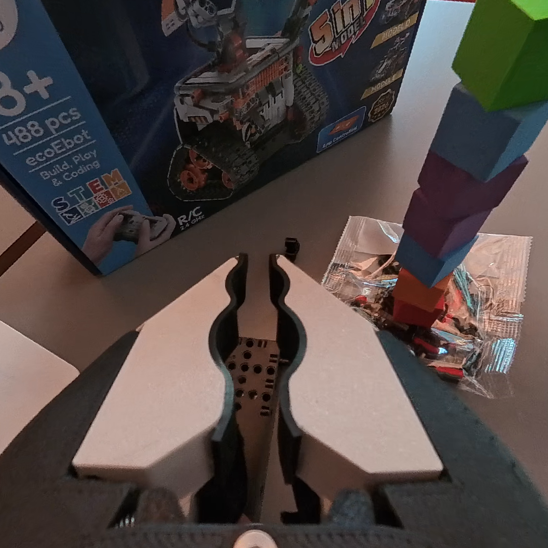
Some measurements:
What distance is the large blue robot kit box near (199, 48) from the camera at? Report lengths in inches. 8.5
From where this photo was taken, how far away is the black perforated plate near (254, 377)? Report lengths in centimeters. 21.8
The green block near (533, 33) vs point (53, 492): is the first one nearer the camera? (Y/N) N
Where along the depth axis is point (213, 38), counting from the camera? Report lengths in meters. 0.217
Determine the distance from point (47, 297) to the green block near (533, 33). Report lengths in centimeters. 32.9
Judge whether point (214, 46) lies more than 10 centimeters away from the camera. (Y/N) Y
